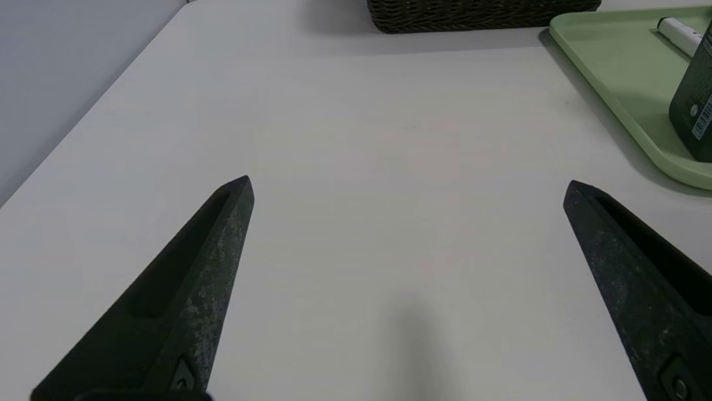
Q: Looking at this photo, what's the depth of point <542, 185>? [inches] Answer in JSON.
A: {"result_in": 10.2}
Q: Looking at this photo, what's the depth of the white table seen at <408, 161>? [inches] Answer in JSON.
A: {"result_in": 11.3}
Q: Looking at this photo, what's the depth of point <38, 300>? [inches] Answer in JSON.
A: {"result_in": 9.0}
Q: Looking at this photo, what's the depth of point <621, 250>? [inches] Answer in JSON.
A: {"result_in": 3.6}
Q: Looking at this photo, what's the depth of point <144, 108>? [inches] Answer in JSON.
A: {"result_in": 14.7}
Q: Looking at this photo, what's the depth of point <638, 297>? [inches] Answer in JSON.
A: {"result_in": 3.4}
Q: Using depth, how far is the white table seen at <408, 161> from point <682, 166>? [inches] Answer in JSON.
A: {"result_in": 6.5}
